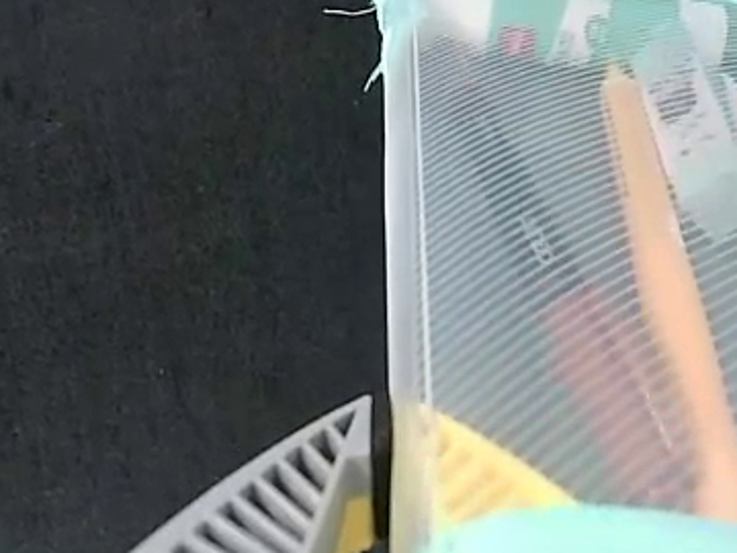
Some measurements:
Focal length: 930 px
Operator: Determine whether the spot at pixel column 306, row 111 is located at a distance greater than 16cm from the camera.
Robot: Yes
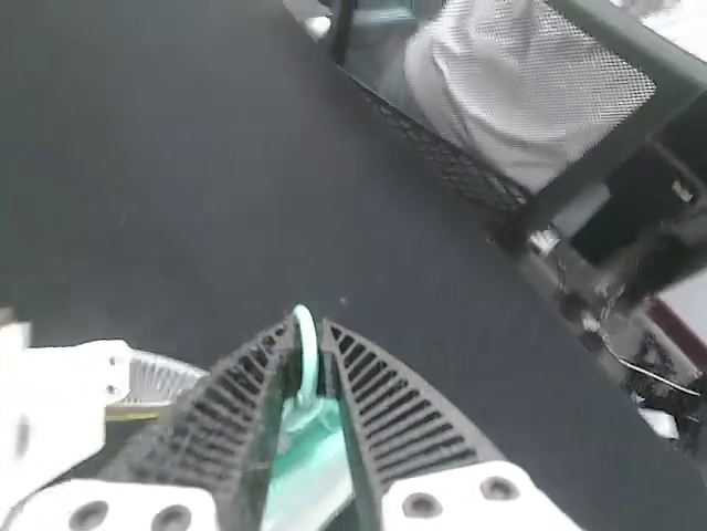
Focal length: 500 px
Operator: Determine whether the spot at pixel column 673, row 271 is located at a distance greater than 94cm from the camera.
Robot: Yes
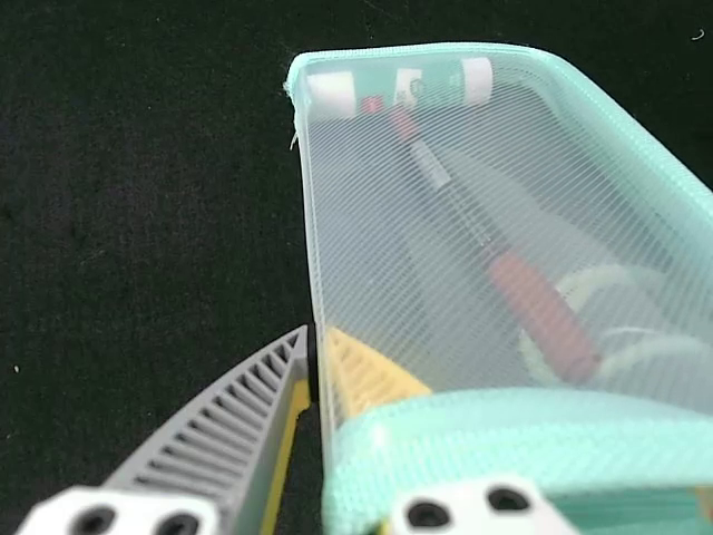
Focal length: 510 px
Operator: Determine whether the spot at pixel column 334, row 188 is located at a distance greater than 30cm from the camera.
Robot: No
